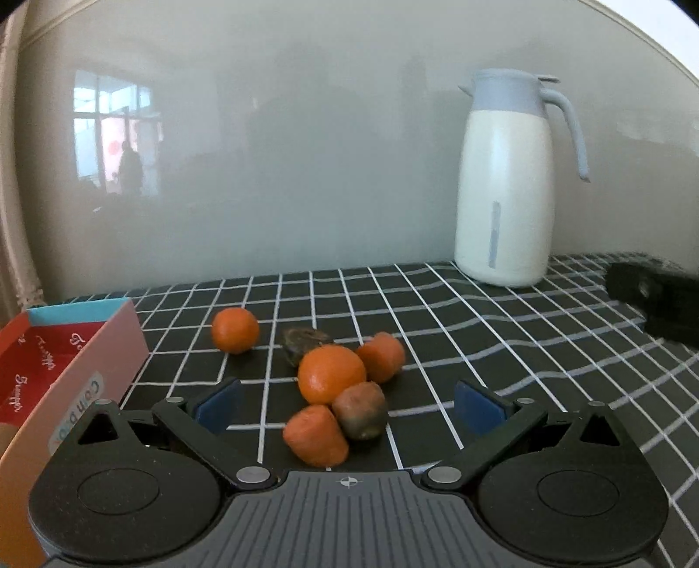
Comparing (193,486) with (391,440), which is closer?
(193,486)

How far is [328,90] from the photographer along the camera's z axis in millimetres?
363

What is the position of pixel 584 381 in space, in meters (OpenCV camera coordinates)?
(0.184, 0.061, 0.204)

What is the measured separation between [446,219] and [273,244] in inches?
9.78

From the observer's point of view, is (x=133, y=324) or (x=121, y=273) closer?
(x=133, y=324)

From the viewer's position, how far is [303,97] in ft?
1.192

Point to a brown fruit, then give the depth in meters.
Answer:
(361, 416), 0.170 meters

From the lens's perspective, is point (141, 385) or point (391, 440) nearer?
point (391, 440)

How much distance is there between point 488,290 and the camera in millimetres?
358

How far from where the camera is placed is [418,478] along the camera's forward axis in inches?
2.40

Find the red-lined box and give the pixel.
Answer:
(66, 372)

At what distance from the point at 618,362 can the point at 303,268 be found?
401mm

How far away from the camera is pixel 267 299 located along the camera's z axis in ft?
1.174

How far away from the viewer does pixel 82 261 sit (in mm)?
404

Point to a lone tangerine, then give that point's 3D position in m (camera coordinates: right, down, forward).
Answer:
(235, 330), at (-0.092, 0.021, 0.248)

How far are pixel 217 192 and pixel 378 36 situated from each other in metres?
0.313

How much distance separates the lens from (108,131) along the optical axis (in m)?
0.335

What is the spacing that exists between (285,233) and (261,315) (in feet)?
0.497

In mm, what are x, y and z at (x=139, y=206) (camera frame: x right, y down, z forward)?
(-309, -141, 390)

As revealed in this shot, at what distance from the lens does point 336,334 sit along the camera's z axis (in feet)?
0.951

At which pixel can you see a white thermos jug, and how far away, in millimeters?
(507, 184), 315 millimeters
